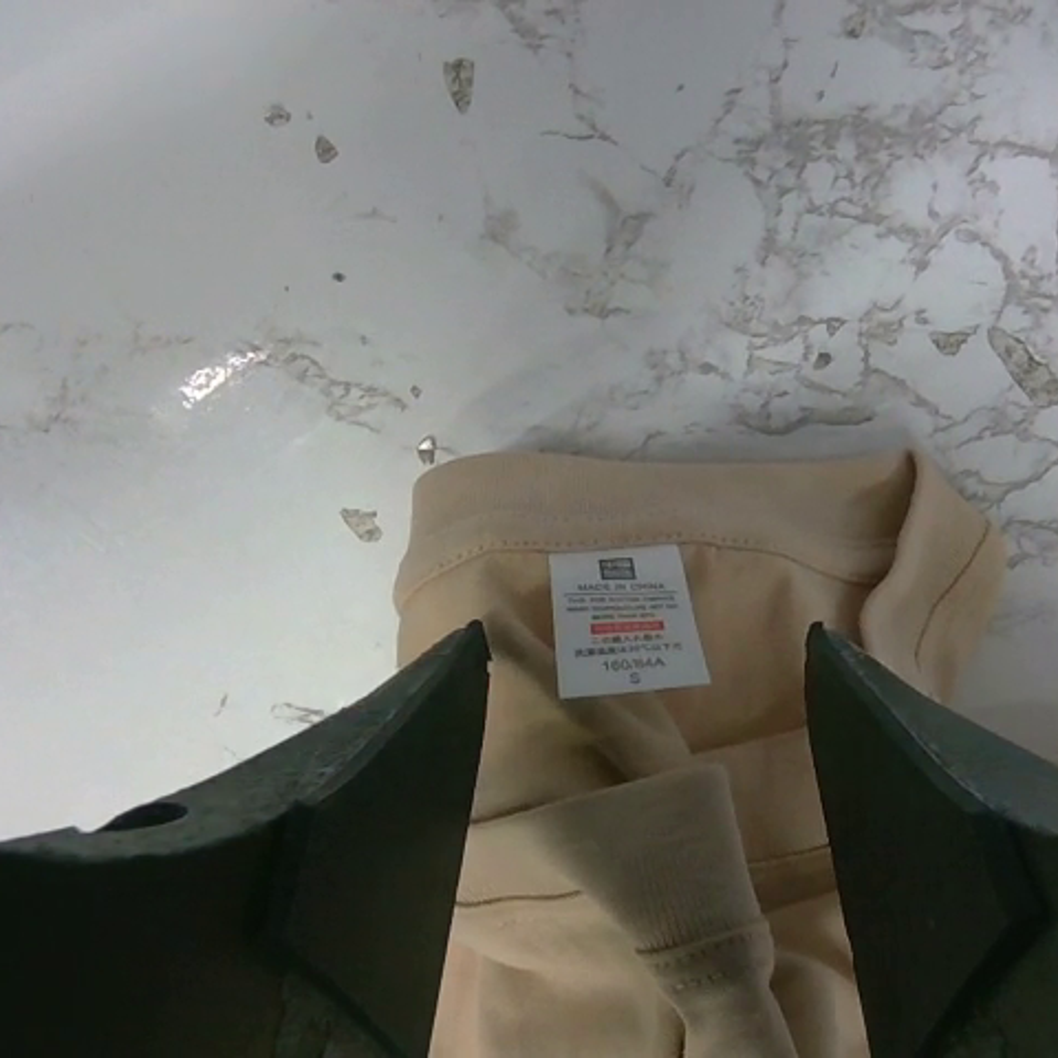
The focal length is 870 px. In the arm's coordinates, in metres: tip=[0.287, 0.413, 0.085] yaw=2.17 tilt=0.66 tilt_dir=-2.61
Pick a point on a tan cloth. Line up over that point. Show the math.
Tan cloth: at (651, 913)
Spot straight below the gripper: (637, 603)
Error right in the picture ≈ 0.000 m
Error up in the picture ≈ -0.044 m
Picture right, in the arm's axes = (cos(yaw), sin(yaw)) = (cos(2.17), sin(2.17)) = (-0.564, 0.826)
Picture up, in the arm's axes = (-sin(yaw), cos(yaw)) = (-0.826, -0.564)
Move = error right * picture right + error up * picture up = 0.000 * (-0.564, 0.826) + (-0.044) * (-0.826, -0.564) = (0.036, 0.025) m
Goal = tip + move = (0.287, 0.413) + (0.036, 0.025) = (0.323, 0.438) m
Length of the move = sqrt(0.036^2 + 0.025^2) = 0.044 m
Lined up already (within 0.02 m)? 0.044 >= 0.02, so no
